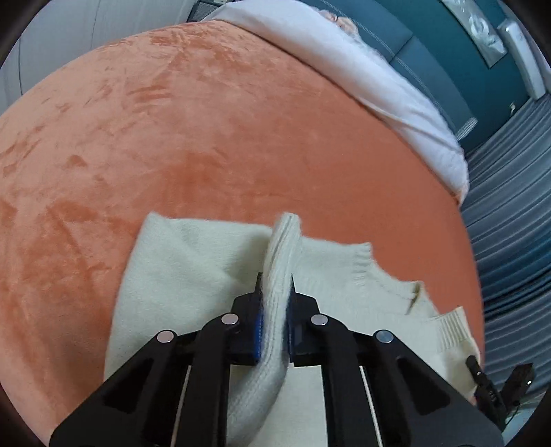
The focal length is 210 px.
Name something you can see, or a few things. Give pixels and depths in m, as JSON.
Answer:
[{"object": "cream knit sweater", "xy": [193, 275], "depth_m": 0.129}, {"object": "orange bedspread", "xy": [206, 137], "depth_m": 0.201}]

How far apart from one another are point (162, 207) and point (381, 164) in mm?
468

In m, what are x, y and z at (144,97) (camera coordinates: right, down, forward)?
(-0.152, -0.148, 0.178)

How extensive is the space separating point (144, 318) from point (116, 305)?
2.1 cm

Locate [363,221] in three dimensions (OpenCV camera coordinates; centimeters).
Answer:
(12.7, -0.4, 28.4)

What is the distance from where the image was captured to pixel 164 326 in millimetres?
106

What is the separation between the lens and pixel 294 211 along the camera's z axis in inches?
8.63

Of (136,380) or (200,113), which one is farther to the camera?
(200,113)

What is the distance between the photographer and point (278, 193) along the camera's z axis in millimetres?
219

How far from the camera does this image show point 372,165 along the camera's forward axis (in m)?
0.404

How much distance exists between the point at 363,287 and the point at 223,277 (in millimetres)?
147

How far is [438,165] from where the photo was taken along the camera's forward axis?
0.889 metres

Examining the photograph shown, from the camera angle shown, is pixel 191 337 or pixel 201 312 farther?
pixel 201 312

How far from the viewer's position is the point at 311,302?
9.5 cm

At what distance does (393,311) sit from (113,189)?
0.312 metres

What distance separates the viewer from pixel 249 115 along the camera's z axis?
0.258 meters

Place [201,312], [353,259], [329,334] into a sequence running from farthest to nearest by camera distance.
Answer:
[353,259] > [201,312] > [329,334]

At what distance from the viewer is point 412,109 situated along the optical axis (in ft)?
2.226
